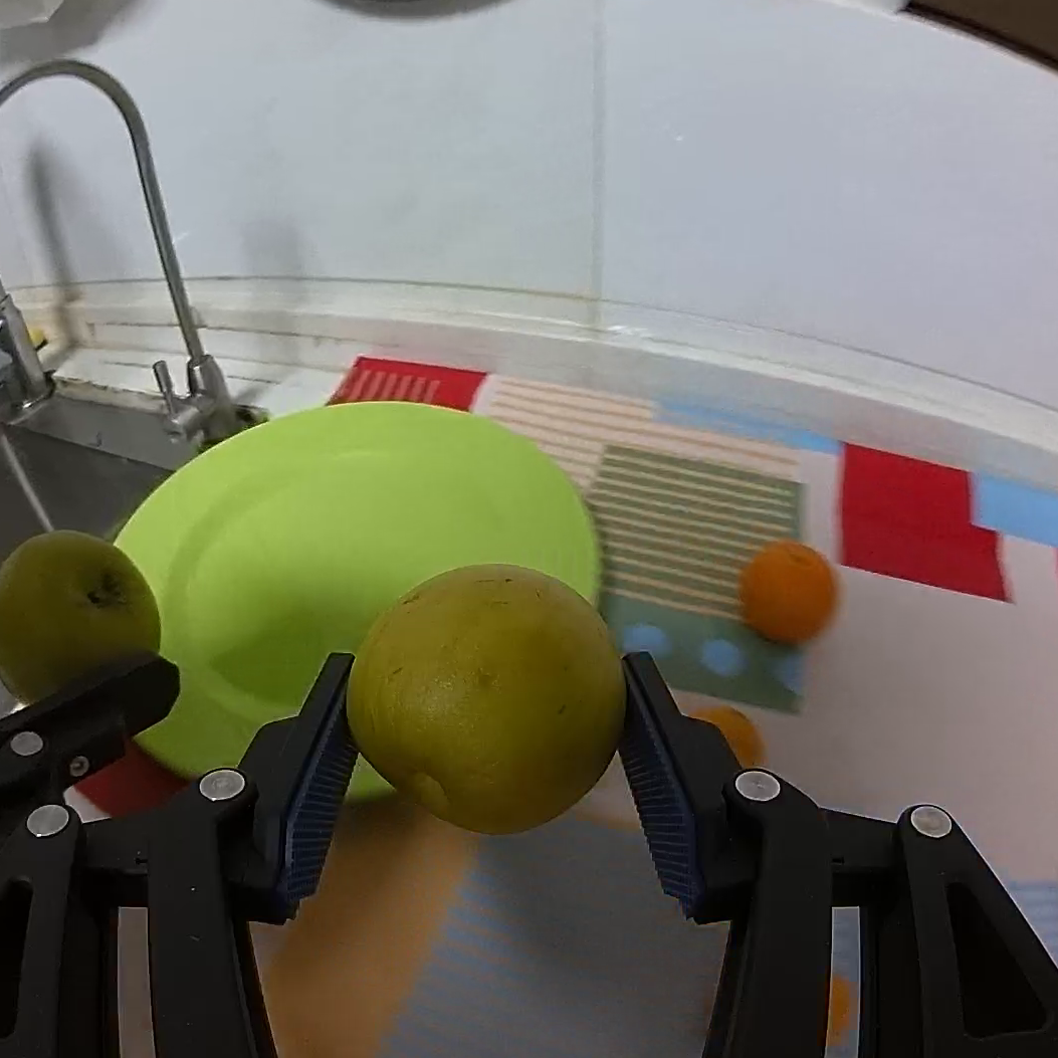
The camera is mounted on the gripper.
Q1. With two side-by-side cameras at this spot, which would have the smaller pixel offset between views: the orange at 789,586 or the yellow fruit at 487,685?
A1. the orange

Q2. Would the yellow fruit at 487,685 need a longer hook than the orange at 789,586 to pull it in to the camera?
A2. no

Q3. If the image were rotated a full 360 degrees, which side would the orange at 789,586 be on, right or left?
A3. right

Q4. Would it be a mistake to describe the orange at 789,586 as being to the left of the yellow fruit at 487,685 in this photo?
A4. yes

